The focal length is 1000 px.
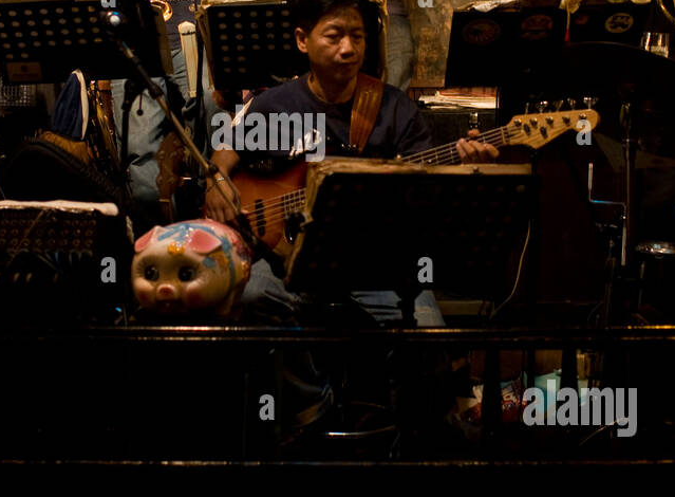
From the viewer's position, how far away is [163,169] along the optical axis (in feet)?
16.6

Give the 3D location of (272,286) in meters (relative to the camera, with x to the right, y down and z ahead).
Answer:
(-0.28, 0.16, 4.23)

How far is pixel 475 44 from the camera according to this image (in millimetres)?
4066

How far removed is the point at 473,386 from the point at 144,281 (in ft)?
6.88

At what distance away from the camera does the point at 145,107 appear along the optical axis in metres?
5.68

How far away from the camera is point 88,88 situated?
5.70 metres

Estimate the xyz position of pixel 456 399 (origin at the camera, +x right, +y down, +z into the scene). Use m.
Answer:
(0.52, 0.66, 4.53)

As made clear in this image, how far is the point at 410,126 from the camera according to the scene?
466 centimetres

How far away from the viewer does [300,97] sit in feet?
15.4

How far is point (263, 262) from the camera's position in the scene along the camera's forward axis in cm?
433

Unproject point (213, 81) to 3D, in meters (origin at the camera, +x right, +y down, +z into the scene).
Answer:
(-0.54, -0.72, 4.30)

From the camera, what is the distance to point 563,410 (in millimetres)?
4093

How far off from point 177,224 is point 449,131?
3.00m

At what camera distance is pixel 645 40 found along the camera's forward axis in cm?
563

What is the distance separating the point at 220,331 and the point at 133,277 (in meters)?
0.73
